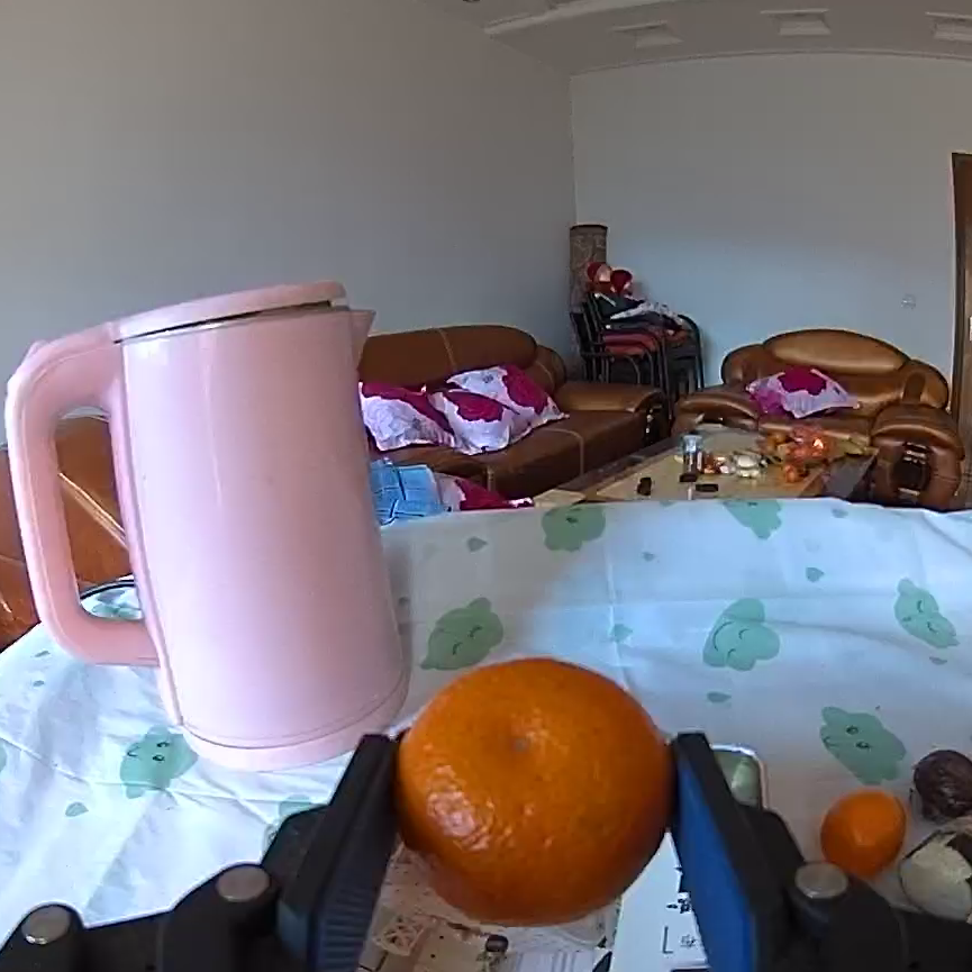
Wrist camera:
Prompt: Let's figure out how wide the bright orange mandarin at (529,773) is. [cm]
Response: 4.3 cm

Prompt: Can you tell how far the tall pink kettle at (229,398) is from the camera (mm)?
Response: 268 mm

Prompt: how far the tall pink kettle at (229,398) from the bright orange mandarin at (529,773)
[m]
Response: 0.238 m

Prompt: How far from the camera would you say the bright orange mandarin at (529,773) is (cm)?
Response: 9.8 cm

